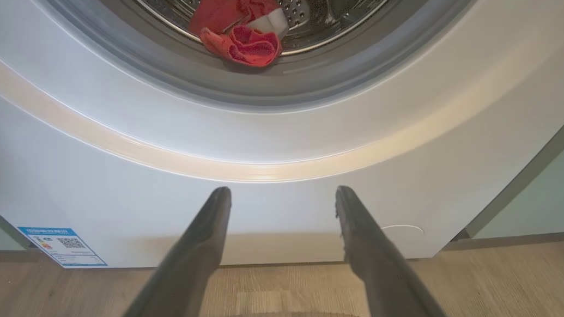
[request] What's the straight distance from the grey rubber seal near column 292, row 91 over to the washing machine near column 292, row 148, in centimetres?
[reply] Somewhere around 6.4 centimetres.
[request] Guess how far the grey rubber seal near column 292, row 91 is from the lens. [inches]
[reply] It's roughly 8.9 inches from the lens.
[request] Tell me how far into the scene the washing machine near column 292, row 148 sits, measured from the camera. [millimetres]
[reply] The washing machine near column 292, row 148 sits about 270 millimetres away.
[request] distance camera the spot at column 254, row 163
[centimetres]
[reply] Approximately 28.0 centimetres.
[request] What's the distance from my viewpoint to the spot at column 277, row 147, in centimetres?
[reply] It's about 26.8 centimetres away.
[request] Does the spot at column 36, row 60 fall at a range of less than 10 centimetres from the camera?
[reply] No
